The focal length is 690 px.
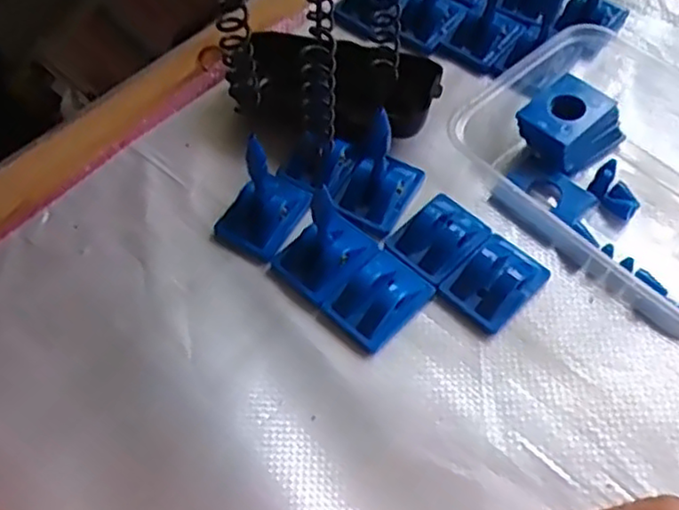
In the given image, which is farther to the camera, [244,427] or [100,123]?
[100,123]

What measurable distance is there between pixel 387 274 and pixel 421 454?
3.25 inches

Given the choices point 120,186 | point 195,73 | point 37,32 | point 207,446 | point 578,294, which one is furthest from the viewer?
point 37,32

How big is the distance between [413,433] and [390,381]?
2.6 centimetres

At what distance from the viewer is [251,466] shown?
0.934 ft

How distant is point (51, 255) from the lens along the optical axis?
0.340 meters

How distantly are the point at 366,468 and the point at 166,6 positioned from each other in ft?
4.102

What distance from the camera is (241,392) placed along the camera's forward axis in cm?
30.3

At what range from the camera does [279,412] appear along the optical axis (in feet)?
0.974

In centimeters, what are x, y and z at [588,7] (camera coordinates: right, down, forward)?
(14.6, -14.4, 41.5)

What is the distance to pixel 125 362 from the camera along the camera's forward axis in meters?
0.309

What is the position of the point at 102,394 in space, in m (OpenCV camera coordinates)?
(-0.104, 0.061, 0.300)

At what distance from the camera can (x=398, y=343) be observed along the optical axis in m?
0.320

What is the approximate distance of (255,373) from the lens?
308mm

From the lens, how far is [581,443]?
29.1cm

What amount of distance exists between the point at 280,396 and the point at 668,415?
0.165m

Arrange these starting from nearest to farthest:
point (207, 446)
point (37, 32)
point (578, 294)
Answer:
point (207, 446) → point (578, 294) → point (37, 32)

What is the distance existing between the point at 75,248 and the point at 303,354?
129 millimetres

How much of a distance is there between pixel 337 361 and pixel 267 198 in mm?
89

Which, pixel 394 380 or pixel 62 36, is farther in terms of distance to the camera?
pixel 62 36

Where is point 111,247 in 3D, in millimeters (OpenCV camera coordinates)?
(-114, -4, 344)

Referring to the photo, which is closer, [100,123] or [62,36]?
[100,123]

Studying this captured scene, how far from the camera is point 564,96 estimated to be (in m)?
0.364
